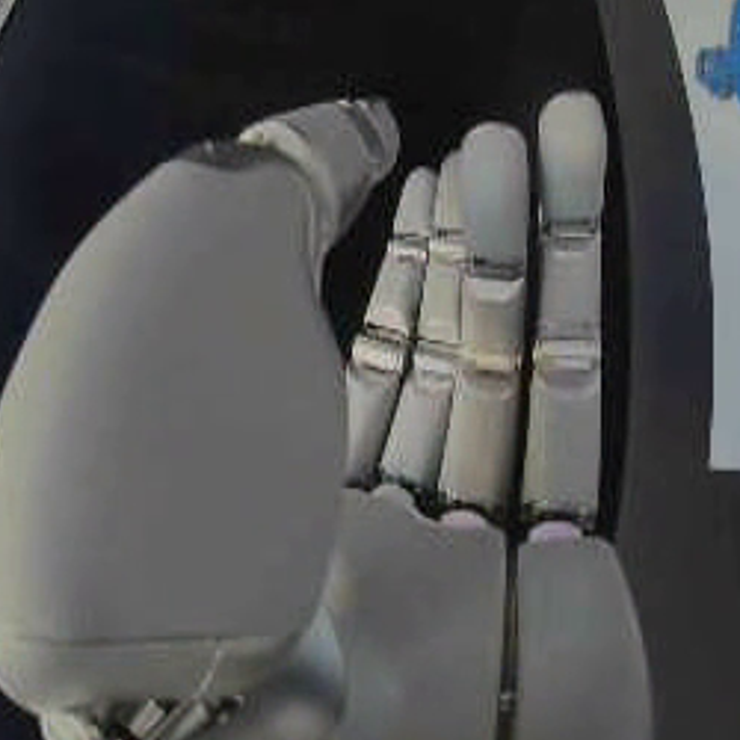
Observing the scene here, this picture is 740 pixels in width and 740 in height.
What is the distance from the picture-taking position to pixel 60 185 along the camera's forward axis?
1.818ft

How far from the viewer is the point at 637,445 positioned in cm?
26.8

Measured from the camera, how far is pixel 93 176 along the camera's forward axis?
55.3cm

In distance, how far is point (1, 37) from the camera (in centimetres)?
64.4

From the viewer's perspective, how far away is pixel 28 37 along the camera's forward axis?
0.616 meters

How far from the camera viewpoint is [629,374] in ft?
0.938
